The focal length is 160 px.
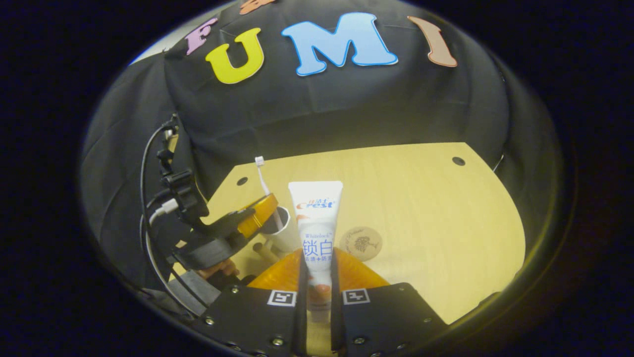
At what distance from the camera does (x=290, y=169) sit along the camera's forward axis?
23.41 inches

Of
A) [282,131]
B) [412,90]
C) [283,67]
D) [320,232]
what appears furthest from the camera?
[282,131]

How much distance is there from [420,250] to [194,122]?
117.7 cm

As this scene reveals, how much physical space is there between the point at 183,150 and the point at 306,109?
0.82 meters

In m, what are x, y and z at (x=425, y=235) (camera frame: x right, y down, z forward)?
(0.233, 0.129, 0.270)

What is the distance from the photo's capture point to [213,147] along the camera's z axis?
0.78 meters

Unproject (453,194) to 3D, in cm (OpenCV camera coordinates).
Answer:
(37.2, 3.7, 31.7)

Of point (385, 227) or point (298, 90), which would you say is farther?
point (298, 90)

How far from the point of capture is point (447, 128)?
0.43 meters

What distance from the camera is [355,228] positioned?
33.1 centimetres

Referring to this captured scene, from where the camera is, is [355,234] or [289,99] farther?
[289,99]

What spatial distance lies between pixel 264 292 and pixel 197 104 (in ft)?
3.27

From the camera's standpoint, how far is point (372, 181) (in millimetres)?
447

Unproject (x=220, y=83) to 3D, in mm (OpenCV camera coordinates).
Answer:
(-468, -542, 508)

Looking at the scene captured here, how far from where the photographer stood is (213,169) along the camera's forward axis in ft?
3.02

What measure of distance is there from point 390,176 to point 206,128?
944 mm

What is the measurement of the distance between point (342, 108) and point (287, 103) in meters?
0.22

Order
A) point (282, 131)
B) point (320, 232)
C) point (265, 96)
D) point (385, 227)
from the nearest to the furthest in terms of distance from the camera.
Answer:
point (320, 232) → point (385, 227) → point (265, 96) → point (282, 131)

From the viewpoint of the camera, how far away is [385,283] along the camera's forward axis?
7.6cm

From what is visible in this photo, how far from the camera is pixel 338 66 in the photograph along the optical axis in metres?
0.41

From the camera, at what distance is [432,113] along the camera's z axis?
0.42 meters

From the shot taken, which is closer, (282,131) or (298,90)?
(298,90)

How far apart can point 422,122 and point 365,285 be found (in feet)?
2.03
